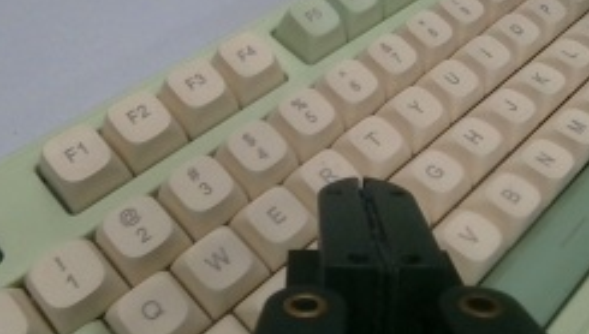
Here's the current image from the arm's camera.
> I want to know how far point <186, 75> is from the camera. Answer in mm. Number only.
153
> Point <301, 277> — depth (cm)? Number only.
8.1
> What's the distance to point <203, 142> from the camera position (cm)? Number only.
15.1
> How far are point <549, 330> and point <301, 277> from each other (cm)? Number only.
8.0
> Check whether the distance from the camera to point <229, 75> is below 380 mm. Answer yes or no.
yes
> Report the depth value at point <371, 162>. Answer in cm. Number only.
14.7
